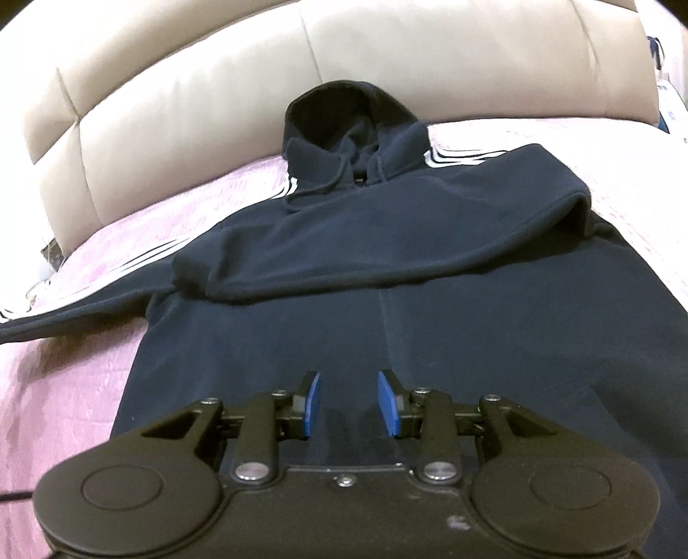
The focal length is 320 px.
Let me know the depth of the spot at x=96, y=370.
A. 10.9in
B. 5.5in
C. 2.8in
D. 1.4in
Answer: A. 10.9in
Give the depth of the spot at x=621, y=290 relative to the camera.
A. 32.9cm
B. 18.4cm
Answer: B. 18.4cm
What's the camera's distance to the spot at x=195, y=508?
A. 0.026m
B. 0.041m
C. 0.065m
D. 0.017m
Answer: B. 0.041m
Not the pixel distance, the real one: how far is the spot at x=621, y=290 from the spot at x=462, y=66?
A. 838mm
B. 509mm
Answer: B. 509mm
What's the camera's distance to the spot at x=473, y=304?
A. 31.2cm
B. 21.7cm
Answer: B. 21.7cm
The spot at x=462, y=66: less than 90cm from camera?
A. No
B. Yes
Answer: B. Yes
